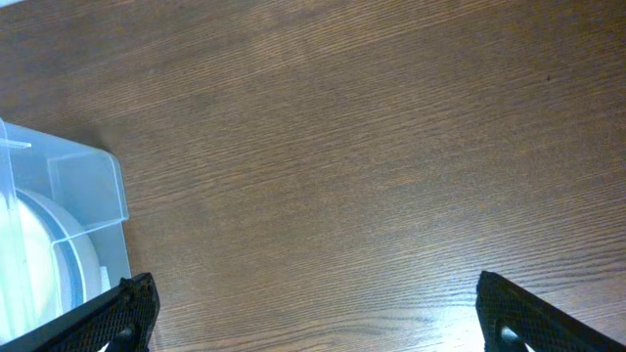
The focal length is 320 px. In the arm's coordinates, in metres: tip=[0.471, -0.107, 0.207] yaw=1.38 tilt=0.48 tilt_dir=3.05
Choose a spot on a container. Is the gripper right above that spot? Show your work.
Container: pixel (64, 210)
Going straight down, the gripper lands at: (321, 221)
Gap right in the picture ≈ -0.245 m
Gap up in the picture ≈ 0.009 m
Picture right, in the arm's axes = (cos(yaw), sin(yaw)) = (cos(1.38), sin(1.38)) = (0.190, 0.982)
Picture up, in the arm's axes = (-sin(yaw), cos(yaw)) = (-0.982, 0.190)
Move = gap right * picture right + gap up * picture up = -0.245 * (0.190, 0.982) + 0.009 * (-0.982, 0.190) = (-0.055, -0.239) m
New position = tip + move = (0.471, -0.107) + (-0.055, -0.239) = (0.416, -0.346) m
Length of the move = sqrt((-0.055)^2 + (-0.239)^2) = 0.245 m
Lined up (within 0.02 m)? 0.245 >= 0.02, so no
